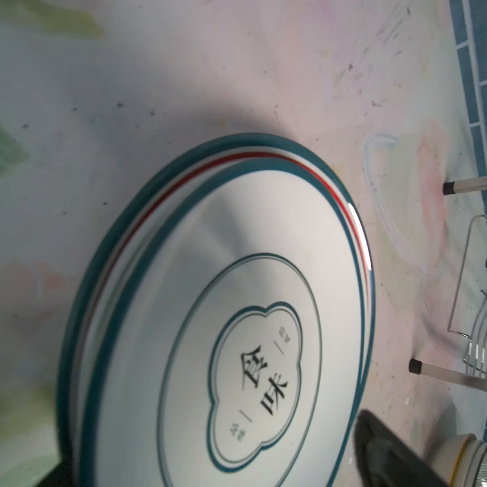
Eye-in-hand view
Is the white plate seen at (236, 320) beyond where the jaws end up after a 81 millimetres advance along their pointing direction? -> Nope
